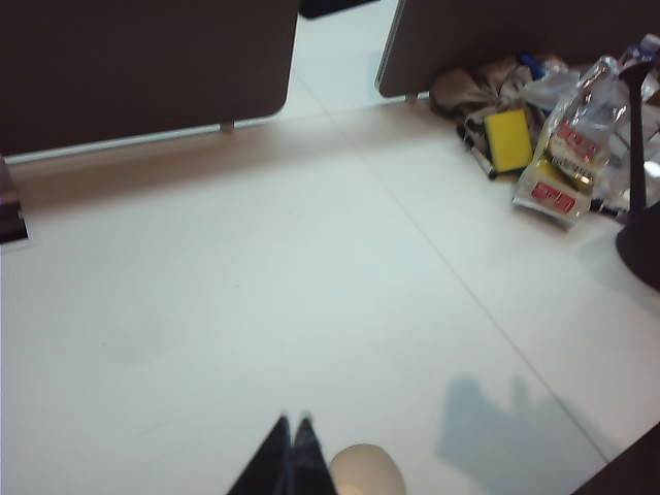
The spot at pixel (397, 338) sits 61.5 cm from the camera.
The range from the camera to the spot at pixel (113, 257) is 60.3 cm.
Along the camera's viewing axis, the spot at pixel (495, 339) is 64.7 cm out.
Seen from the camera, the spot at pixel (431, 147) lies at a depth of 90.5 cm.
